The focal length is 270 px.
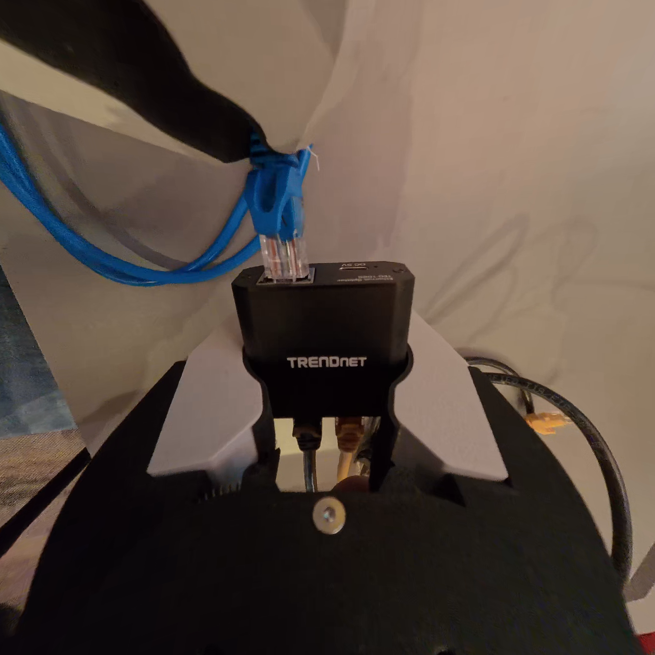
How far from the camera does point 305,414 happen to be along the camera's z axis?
0.097 m

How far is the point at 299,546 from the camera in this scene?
0.046 meters

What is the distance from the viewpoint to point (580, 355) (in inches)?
8.59

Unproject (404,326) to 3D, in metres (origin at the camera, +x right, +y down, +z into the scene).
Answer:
(0.023, 0.000, 0.083)

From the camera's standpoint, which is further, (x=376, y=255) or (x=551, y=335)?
(x=551, y=335)

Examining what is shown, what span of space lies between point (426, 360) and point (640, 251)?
0.219 m

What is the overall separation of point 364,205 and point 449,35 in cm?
8.6

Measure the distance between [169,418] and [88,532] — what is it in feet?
0.082

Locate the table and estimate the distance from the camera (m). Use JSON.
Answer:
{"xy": [496, 142], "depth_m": 0.155}

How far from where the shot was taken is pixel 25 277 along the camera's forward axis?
15.0cm

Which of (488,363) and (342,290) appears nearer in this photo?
(342,290)

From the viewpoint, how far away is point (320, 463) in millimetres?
226

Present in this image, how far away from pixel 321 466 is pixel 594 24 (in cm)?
31.8

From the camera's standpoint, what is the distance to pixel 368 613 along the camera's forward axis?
0.039m

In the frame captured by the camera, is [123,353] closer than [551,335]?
Yes

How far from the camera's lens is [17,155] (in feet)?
0.427

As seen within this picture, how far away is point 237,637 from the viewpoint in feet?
0.122

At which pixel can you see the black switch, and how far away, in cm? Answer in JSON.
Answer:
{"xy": [324, 311], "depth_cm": 7.9}

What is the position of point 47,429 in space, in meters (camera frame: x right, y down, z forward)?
(-0.260, 0.095, 0.256)
